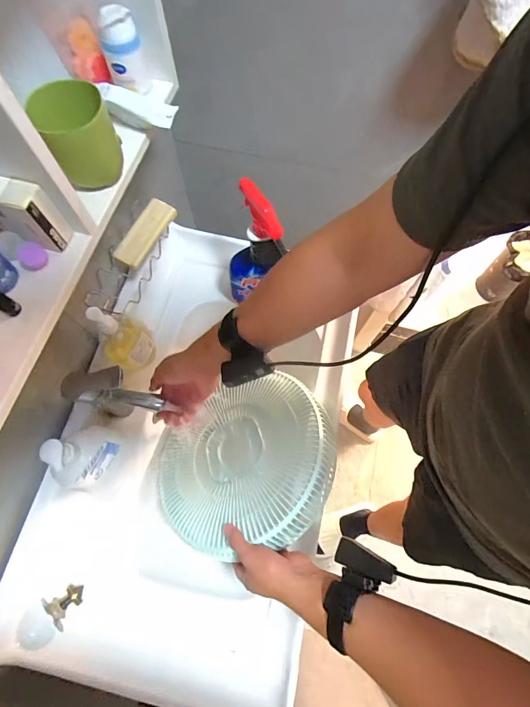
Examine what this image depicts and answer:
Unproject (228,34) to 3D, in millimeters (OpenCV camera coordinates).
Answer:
(-73, -637, 702)

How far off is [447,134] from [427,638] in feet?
1.41

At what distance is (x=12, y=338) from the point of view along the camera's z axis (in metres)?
0.37

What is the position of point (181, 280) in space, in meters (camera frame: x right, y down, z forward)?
(-0.197, -0.173, 0.833)

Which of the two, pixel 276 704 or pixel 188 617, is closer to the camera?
pixel 276 704

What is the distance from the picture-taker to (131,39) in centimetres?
42.7

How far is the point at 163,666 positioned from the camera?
549 mm

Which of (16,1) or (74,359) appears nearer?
(16,1)

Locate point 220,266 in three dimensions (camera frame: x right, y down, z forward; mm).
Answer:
(-102, -199, 799)

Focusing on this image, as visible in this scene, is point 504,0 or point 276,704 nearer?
point 504,0

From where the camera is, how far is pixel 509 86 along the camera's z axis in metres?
0.20

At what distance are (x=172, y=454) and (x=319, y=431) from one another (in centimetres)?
28.8

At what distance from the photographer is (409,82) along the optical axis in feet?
1.98

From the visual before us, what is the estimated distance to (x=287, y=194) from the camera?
0.83 m

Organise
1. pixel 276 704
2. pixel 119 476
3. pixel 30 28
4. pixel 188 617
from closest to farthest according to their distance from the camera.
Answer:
pixel 30 28, pixel 276 704, pixel 188 617, pixel 119 476

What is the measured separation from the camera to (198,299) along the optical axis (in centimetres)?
85.5

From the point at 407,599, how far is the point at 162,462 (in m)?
1.15

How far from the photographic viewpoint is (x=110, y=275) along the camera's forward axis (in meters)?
0.65

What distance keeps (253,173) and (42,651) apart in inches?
37.97

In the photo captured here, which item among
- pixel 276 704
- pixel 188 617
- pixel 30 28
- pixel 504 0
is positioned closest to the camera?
pixel 504 0

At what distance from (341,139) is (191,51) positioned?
1.253ft

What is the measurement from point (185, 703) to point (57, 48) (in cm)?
91.9

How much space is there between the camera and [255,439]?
651 millimetres
